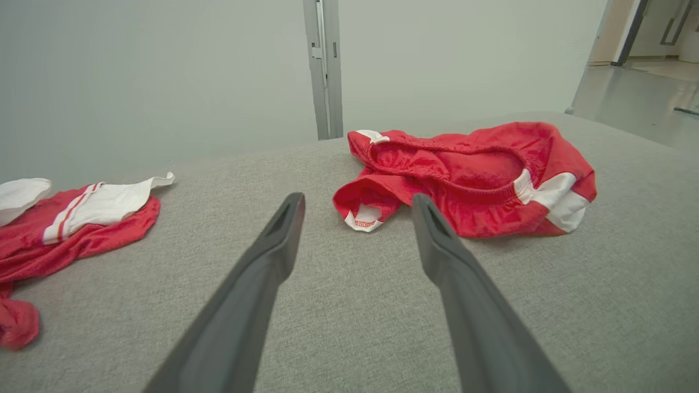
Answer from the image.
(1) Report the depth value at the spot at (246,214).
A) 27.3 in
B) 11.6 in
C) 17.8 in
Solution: B
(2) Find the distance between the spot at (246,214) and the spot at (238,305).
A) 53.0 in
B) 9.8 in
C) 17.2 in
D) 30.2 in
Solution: B
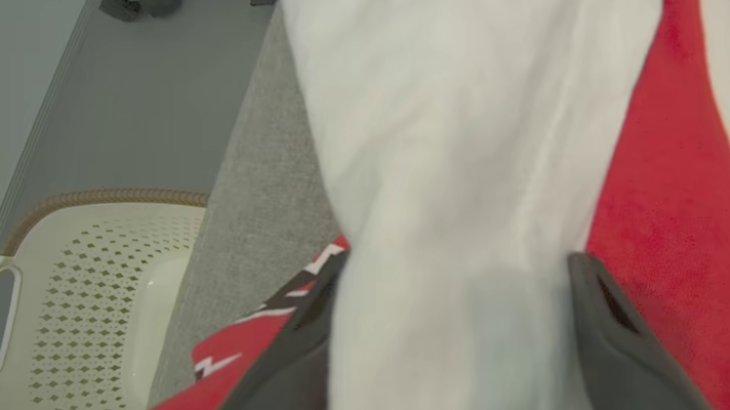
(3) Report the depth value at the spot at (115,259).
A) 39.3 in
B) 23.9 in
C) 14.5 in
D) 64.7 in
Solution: B
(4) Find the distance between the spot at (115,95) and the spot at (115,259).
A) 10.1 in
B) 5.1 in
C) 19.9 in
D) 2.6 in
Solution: A
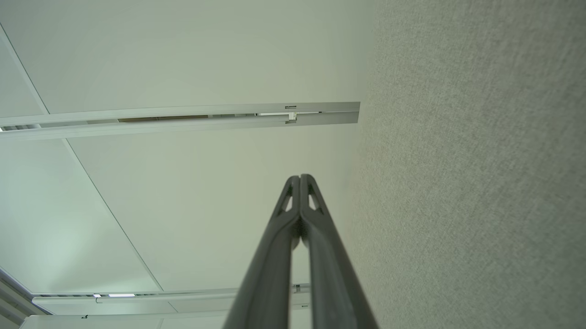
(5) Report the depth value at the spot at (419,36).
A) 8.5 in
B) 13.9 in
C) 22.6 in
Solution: A
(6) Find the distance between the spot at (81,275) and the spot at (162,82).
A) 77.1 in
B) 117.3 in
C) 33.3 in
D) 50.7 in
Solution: D
